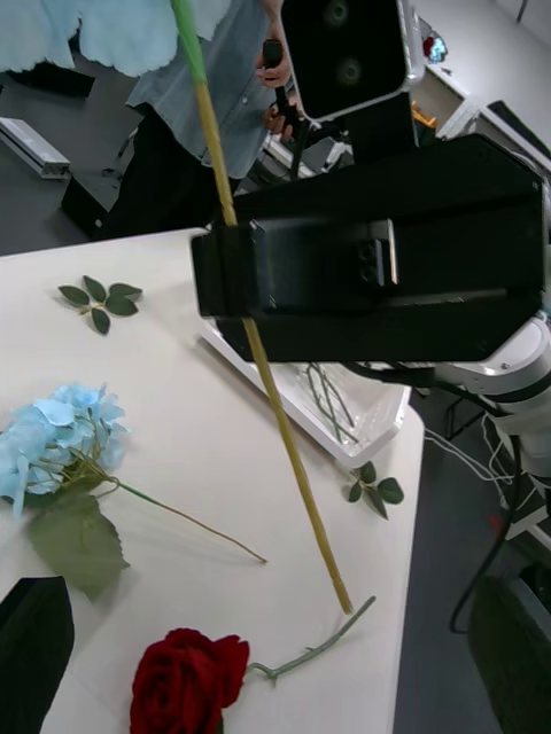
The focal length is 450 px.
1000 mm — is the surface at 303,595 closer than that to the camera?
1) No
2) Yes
2

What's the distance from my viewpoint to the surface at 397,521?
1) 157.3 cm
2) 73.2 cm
2

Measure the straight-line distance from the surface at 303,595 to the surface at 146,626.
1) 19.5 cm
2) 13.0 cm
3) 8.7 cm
1

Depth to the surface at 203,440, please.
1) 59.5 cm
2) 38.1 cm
1

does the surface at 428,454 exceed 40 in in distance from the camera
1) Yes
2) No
1

